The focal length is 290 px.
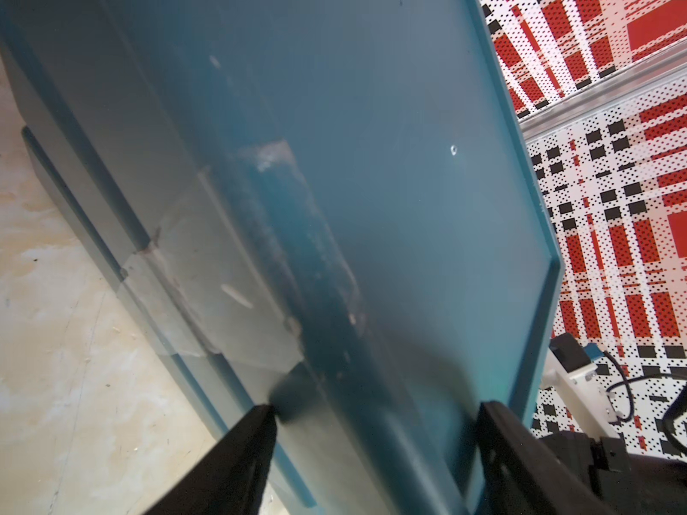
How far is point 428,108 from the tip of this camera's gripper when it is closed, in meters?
0.112

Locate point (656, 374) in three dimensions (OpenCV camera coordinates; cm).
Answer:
(53.0, 18.6, 43.8)

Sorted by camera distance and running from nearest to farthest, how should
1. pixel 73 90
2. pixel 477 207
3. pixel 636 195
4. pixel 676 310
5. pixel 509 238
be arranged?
pixel 73 90
pixel 477 207
pixel 509 238
pixel 676 310
pixel 636 195

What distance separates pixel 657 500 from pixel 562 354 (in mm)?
99

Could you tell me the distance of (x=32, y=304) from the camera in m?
0.195

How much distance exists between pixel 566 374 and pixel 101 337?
0.361 m

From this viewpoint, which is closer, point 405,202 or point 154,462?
point 405,202

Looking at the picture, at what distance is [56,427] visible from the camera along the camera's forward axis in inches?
7.59

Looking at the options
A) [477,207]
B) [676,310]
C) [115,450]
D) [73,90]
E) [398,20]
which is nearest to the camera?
[73,90]

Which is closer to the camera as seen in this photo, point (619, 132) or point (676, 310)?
point (676, 310)

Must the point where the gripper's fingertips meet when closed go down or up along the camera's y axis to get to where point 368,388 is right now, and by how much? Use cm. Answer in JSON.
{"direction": "up", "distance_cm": 2.2}

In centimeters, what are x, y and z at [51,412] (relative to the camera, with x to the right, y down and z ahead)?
(-17.5, 8.8, 19.3)

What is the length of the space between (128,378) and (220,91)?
231mm

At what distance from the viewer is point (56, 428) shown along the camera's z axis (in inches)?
7.57

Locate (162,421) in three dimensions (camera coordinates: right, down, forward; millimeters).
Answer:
(-130, 112, 224)

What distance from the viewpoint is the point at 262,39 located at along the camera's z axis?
6.5 centimetres

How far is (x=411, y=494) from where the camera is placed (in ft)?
0.227

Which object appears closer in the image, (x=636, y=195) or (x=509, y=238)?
(x=509, y=238)

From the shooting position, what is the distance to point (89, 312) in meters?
0.210

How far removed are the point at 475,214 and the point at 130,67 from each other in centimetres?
12.5

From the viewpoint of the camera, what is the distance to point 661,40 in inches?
15.84

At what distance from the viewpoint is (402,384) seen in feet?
0.233

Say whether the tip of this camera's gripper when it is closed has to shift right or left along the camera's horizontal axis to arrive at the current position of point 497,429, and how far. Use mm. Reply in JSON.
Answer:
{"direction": "right", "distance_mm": 35}

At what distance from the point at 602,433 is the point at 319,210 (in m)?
0.295

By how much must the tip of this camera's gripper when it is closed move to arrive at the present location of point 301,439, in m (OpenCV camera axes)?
(-0.021, 0.000, -0.009)

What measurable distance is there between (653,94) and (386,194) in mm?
683

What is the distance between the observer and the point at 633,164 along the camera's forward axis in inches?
18.36
